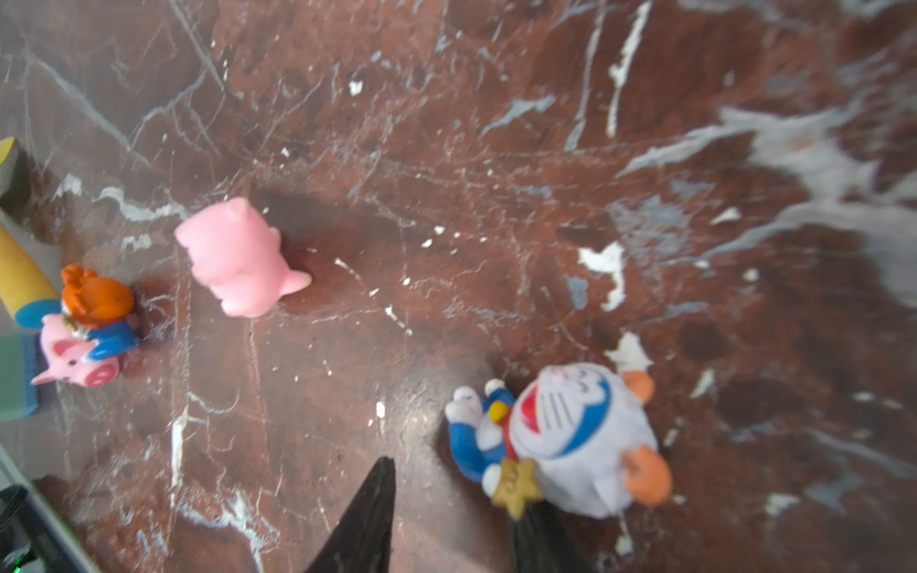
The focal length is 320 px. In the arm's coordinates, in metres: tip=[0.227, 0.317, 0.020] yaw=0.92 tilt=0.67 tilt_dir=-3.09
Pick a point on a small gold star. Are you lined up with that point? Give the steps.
Small gold star: at (516, 485)
Where the gripper would land if it went straight down: (459, 455)
Error right in the image ≈ 0.024 m
Error up in the image ≈ 0.005 m, after correcting for the viewing angle (in raw pixels, the point is below the landing spot)
Image right, in the arm's axes = (cos(yaw), sin(yaw)) = (cos(0.92), sin(0.92)) = (0.606, 0.796)
Image up, in the arm's axes = (-sin(yaw), cos(yaw)) = (-0.796, 0.606)
Move = error right × image right + error up × image up = 0.024 × (0.606, 0.796) + 0.005 × (-0.796, 0.606) = (0.011, 0.022) m
Goal = tip + move = (0.227, 0.317) + (0.011, 0.022) = (0.238, 0.339) m
Length of the move = √(0.011² + 0.022²) = 0.025 m
Lined up (within 0.02 m)? 0.025 ≥ 0.02, so no
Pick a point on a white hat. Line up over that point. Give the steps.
White hat: at (592, 478)
Where the gripper would land if it went straight down: (459, 455)
Error right in the image ≈ 0.041 m
Error up in the image ≈ 0.014 m, after correcting for the viewing angle (in raw pixels, the point is below the landing spot)
Image right, in the arm's axes = (cos(yaw), sin(yaw)) = (cos(0.92), sin(0.92)) = (0.606, 0.796)
Image up, in the arm's axes = (-sin(yaw), cos(yaw)) = (-0.796, 0.606)
Move = error right × image right + error up × image up = 0.041 × (0.606, 0.796) + 0.014 × (-0.796, 0.606) = (0.014, 0.041) m
Goal = tip + move = (0.227, 0.317) + (0.014, 0.041) = (0.241, 0.358) m
Length of the move = √(0.014² + 0.041²) = 0.043 m
Lined up before moving (within 0.02 m)? 0.043 ≥ 0.02, so no
